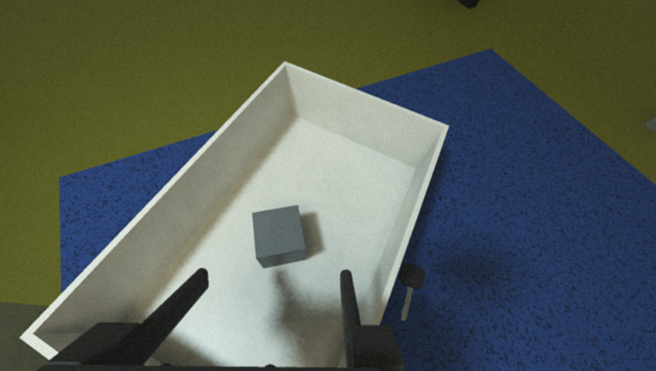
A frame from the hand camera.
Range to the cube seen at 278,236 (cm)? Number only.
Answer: 24.2
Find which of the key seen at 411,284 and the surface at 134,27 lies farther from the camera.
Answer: surface at 134,27
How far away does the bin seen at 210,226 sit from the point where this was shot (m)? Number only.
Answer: 0.289
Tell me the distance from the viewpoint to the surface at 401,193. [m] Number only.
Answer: 0.325
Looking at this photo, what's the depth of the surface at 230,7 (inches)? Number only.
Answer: 74.6
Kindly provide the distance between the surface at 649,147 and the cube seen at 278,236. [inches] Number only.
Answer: 89.6
